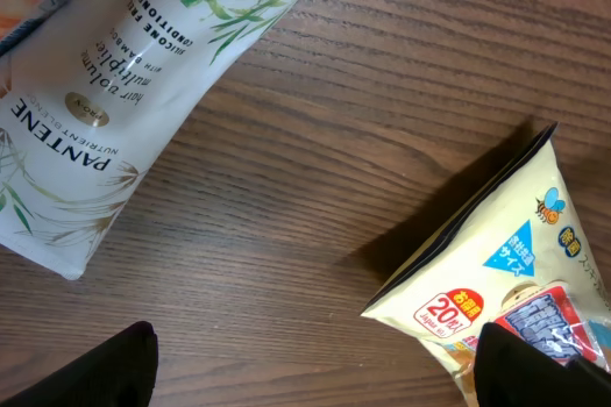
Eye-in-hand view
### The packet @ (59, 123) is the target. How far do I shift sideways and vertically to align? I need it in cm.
left by 7.6 centimetres, up by 4.6 centimetres

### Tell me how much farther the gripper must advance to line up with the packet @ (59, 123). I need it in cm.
4.3 centimetres

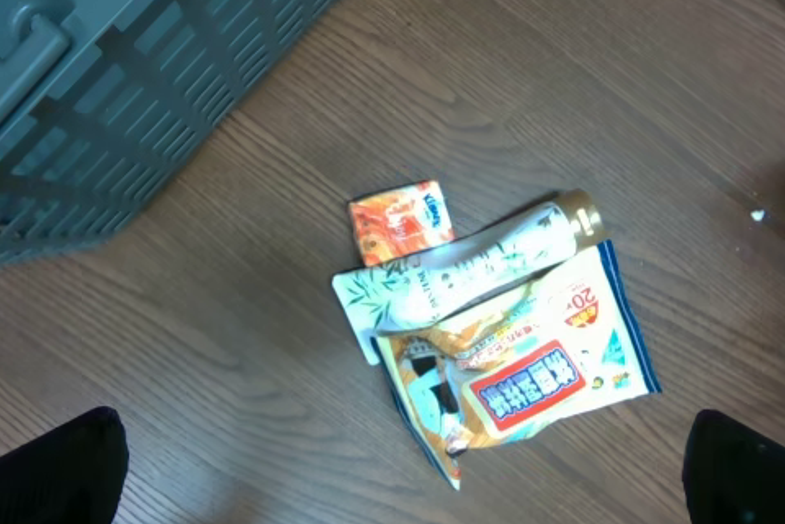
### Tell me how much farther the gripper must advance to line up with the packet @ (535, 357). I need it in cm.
26.8 centimetres

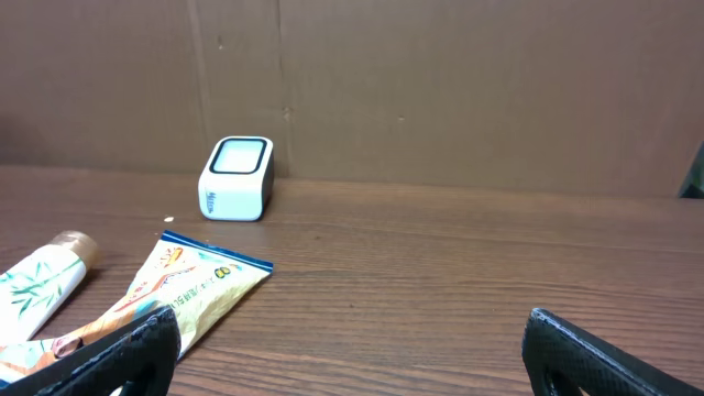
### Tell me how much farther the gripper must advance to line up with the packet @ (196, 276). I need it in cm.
19.0 centimetres

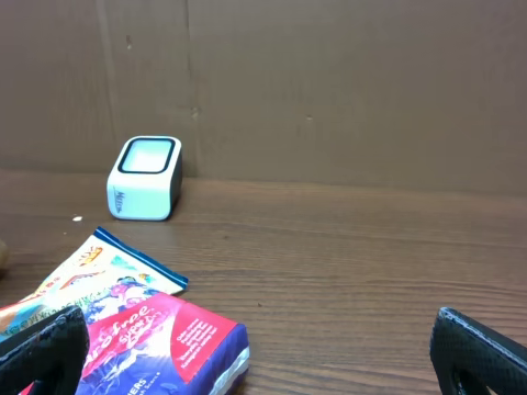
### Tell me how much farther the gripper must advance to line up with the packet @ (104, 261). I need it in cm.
22.2 centimetres

